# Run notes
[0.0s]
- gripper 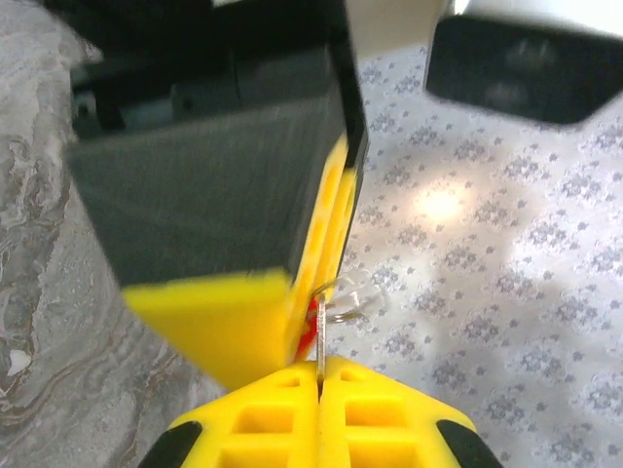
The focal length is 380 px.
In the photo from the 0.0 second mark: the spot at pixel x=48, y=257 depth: 383 millimeters.
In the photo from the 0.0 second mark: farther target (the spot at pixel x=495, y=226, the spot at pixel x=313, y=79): The spot at pixel x=495, y=226.
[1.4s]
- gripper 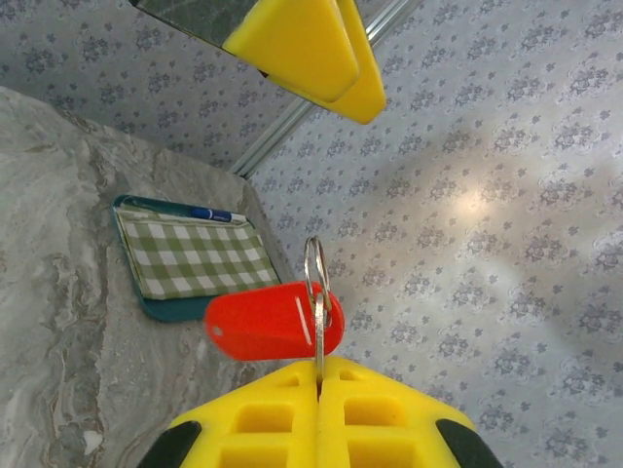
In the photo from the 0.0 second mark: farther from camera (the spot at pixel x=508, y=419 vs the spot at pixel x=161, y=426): The spot at pixel x=508, y=419.
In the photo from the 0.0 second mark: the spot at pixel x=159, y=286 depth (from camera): 74 millimeters.
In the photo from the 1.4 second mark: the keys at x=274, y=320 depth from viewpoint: 107 millimeters.
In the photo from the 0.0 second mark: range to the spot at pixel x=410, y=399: 68 millimeters.
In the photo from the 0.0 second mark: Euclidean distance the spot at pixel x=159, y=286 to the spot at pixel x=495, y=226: 629 millimeters.
